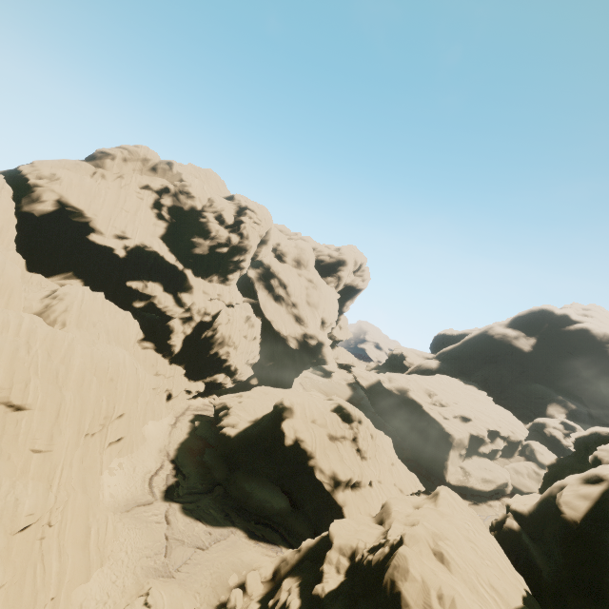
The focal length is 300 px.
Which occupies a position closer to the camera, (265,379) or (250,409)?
(250,409)

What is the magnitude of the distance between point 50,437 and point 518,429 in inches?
2901

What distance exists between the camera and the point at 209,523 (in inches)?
1104

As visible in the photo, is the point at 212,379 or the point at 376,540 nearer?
the point at 376,540

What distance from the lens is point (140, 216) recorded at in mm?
52156

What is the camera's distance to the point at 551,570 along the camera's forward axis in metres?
22.4

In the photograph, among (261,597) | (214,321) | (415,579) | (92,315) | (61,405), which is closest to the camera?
(415,579)

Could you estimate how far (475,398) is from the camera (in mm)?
71375

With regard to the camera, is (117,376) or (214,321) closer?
(117,376)

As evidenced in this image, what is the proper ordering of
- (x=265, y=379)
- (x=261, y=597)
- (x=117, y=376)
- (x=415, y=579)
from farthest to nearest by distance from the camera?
(x=265, y=379) > (x=117, y=376) > (x=261, y=597) > (x=415, y=579)

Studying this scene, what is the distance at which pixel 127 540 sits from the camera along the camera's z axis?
23797 mm

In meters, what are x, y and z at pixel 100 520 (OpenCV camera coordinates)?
(-15.44, 16.37, 23.03)

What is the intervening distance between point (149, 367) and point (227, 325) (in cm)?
1374

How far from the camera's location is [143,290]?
49.0 meters

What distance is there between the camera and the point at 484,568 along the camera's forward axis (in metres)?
16.5

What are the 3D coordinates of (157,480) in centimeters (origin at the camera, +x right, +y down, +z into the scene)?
(-1519, 1814, 3147)

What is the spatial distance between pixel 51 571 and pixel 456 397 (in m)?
69.9

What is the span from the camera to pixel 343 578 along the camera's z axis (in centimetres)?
1897

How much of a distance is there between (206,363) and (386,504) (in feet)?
128

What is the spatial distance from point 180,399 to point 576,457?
5490 centimetres

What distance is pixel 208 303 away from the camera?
5322cm

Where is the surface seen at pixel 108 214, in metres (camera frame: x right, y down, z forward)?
(-30.58, -14.06, 47.62)

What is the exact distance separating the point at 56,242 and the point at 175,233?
17.2m
